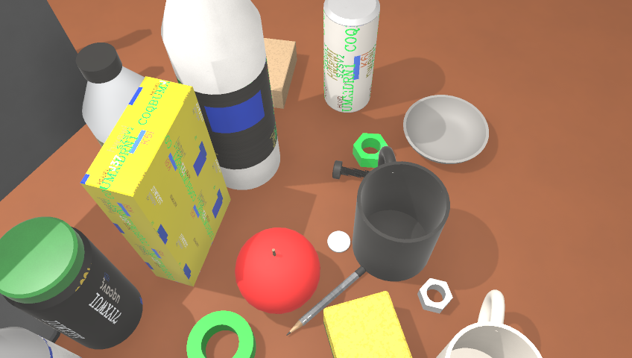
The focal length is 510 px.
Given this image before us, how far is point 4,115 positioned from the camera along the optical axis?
38.8 cm

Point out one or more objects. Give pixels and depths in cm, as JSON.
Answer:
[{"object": "mug", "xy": [399, 215], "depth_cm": 50.1}, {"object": "box", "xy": [162, 180], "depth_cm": 35.7}, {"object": "nut", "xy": [440, 289], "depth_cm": 45.7}, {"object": "can", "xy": [349, 52], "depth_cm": 48.9}]

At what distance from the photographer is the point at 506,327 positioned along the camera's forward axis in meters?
0.372

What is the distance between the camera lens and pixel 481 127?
0.539m

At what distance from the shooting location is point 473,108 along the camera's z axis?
1.790 feet

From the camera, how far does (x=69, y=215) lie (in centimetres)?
51.2

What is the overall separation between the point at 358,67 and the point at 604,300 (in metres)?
0.316

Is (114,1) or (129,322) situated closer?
(129,322)

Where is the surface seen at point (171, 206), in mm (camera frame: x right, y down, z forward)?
(-110, 21, 382)

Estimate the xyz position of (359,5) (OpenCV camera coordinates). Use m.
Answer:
(0.040, -0.161, 0.468)

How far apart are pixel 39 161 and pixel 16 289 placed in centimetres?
15.0

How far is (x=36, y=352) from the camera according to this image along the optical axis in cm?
34.0

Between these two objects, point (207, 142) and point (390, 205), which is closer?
point (207, 142)

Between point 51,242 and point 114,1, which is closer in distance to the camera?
point 51,242

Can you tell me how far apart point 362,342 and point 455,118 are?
0.277m

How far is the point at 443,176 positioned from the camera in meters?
0.528

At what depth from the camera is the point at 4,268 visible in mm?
333

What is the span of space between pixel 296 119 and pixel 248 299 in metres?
0.226
